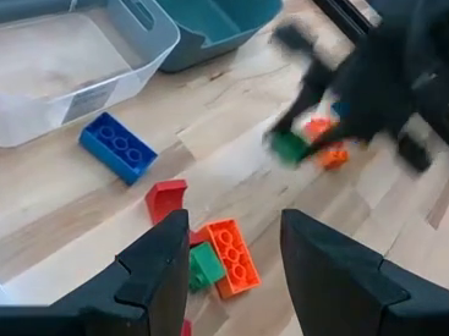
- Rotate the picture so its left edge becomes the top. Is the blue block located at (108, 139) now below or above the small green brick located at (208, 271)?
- above
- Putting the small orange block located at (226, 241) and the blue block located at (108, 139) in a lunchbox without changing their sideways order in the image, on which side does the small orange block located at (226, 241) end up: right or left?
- right
